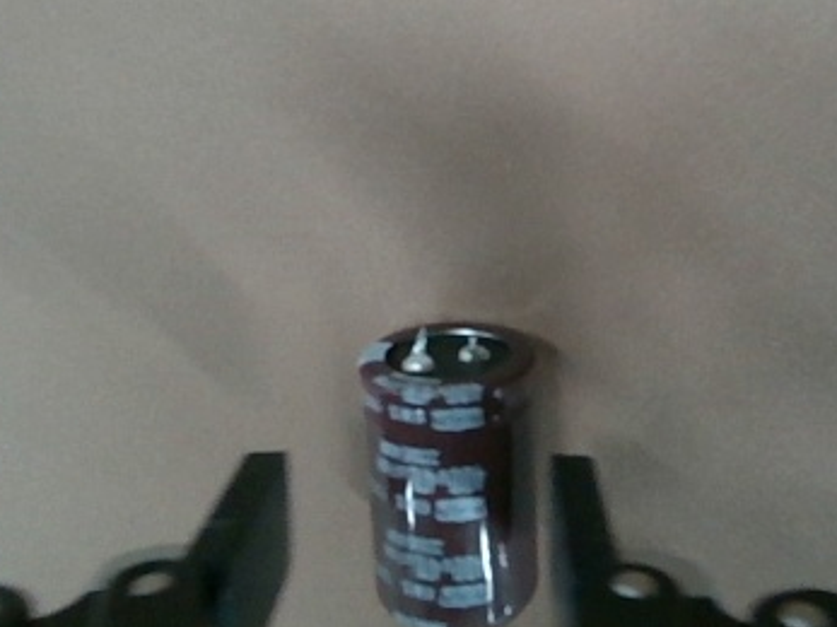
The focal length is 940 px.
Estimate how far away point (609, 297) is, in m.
0.169
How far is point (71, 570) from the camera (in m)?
0.209
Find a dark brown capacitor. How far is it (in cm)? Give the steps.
Position in the image: (454, 478)
Endpoints: (372, 478), (531, 478)
Span in pixels = 531 - 372 = 159 px
Actual span ~ 2.6 cm
Depth = focal length * actual span / span in pixels = 940 * 2.6 / 159 = 15.4 cm
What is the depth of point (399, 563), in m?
0.152
